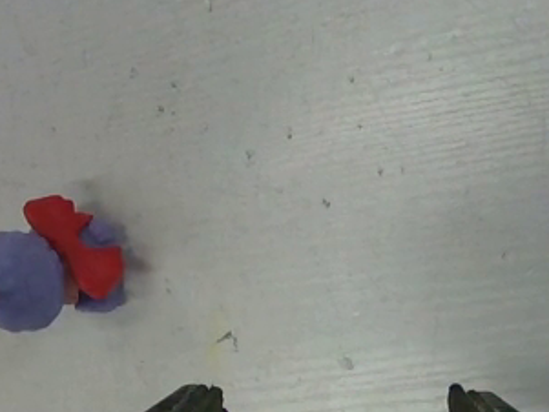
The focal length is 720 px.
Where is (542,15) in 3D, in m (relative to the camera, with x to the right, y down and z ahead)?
(0.078, -0.056, 0.209)

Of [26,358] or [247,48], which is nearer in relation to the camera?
[247,48]

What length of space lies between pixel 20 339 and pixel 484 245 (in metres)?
0.19

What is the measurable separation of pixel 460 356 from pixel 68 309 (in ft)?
0.50

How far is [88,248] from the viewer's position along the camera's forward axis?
0.26 metres

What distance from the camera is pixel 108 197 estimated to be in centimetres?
27.6

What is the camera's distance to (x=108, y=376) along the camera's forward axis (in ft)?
0.92

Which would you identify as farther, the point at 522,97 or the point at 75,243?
the point at 75,243

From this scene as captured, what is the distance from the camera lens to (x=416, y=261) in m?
0.23

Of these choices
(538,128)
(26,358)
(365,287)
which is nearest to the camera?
(538,128)

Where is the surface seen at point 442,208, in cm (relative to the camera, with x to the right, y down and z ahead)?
(5.3, 0.1, 22.3)

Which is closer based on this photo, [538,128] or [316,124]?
[538,128]

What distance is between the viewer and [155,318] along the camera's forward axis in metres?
0.27

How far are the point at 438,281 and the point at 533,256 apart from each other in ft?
0.10

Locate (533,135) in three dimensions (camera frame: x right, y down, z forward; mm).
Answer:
(77, -21, 211)

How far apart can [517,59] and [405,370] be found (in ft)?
0.34

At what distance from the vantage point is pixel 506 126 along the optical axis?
214mm

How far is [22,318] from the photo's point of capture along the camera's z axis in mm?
235

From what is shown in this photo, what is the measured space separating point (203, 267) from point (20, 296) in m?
0.06

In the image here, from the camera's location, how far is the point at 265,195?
24.8 cm

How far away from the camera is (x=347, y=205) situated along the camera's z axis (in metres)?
0.24

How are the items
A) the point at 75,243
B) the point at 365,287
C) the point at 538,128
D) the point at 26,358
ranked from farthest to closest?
the point at 26,358, the point at 75,243, the point at 365,287, the point at 538,128

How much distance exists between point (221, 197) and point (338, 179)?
4.4cm
